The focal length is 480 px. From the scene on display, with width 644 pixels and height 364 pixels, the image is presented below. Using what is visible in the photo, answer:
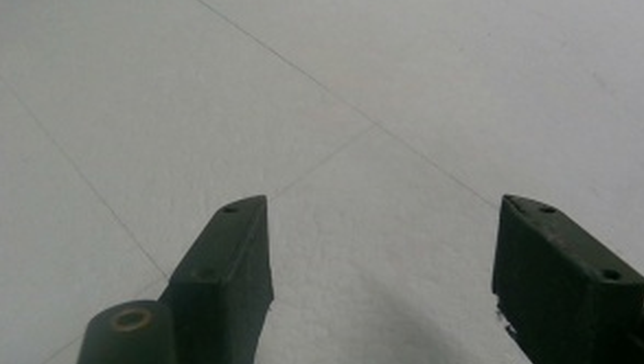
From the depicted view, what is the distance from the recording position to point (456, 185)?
0.535ft

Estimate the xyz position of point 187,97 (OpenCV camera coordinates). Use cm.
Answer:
(-5.4, -3.3, 19.4)

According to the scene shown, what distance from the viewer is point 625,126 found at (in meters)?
0.179

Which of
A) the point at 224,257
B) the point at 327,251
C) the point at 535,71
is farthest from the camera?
the point at 535,71

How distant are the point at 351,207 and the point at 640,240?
0.308ft

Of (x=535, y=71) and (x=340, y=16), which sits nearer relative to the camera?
(x=535, y=71)

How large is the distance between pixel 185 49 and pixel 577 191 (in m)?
0.168

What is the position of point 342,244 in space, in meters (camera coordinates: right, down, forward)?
(0.007, 0.020, 0.150)

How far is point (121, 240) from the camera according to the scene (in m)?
0.154

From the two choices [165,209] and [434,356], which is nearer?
[434,356]

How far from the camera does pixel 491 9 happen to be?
228mm

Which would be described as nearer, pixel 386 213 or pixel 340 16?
pixel 386 213

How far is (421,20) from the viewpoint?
223 mm

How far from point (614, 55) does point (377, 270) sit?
0.151 m

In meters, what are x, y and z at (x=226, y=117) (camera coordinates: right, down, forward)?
(-0.036, -0.025, 0.187)

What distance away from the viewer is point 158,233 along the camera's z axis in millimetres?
155

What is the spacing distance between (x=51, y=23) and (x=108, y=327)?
211 millimetres

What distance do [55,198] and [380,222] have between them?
4.33 inches

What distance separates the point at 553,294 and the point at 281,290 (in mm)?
83

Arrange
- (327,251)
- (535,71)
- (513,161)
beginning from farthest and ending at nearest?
(535,71), (513,161), (327,251)

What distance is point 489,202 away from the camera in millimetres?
158

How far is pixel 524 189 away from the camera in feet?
0.530

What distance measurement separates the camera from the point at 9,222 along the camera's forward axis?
159 millimetres
